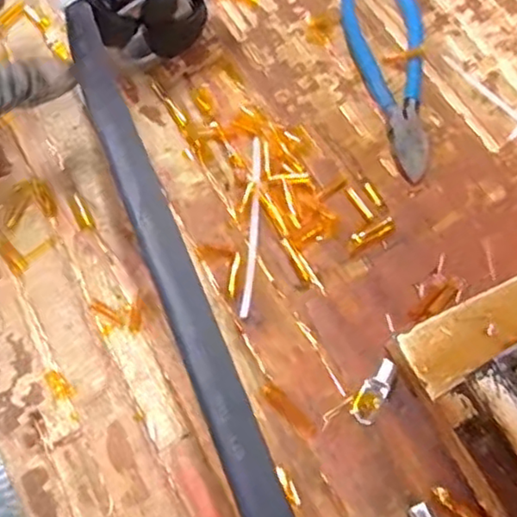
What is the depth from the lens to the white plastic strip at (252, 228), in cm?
34.6
